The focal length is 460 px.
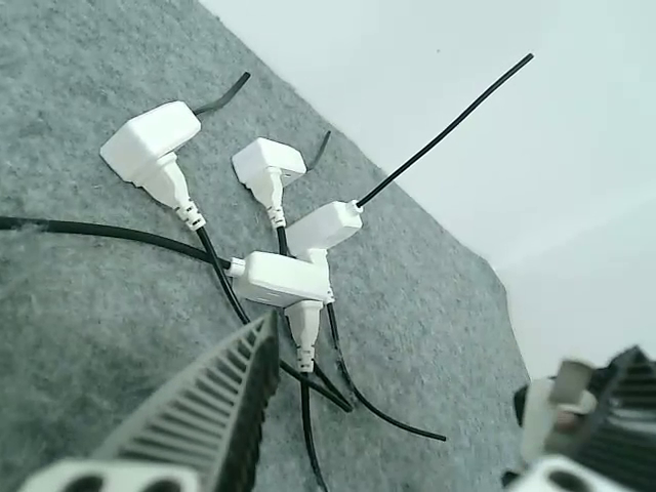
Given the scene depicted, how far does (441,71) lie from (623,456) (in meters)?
0.431

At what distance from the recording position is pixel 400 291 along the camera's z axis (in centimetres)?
43.0

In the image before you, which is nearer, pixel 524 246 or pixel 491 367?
pixel 491 367

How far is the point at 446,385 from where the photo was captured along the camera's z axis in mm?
412

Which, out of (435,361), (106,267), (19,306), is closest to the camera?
(19,306)

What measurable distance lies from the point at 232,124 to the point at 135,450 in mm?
284

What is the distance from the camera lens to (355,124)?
488 millimetres

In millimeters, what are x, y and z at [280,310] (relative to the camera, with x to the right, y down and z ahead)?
(-27, 37, 271)

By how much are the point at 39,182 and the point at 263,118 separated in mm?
213

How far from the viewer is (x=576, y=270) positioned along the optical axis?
65.5cm

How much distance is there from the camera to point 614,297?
609 millimetres

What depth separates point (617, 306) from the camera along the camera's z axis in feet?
1.978

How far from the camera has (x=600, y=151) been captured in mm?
550

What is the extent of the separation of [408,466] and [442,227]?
0.385 m

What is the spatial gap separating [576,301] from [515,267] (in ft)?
0.335

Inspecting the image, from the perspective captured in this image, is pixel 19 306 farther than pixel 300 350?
No

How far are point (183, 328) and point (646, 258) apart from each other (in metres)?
0.622

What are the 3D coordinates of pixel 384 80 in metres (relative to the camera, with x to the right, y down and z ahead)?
(0.057, -0.164, 0.455)

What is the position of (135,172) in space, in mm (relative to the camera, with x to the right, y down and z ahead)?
(-92, -36, 224)

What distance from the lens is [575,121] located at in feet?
1.686

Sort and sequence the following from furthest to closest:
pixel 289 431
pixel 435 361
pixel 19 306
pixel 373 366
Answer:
pixel 435 361 → pixel 373 366 → pixel 289 431 → pixel 19 306

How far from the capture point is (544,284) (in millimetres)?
675

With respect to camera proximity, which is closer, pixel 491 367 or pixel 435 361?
pixel 435 361
